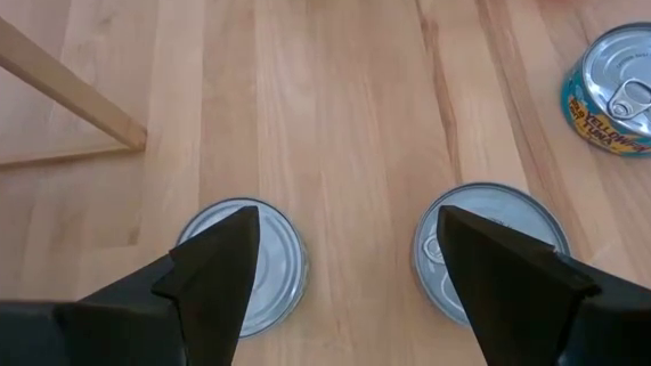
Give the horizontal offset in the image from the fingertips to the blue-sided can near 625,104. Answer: Right 18.5 centimeters.
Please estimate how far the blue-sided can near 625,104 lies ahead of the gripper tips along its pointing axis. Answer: Around 13.3 centimeters.
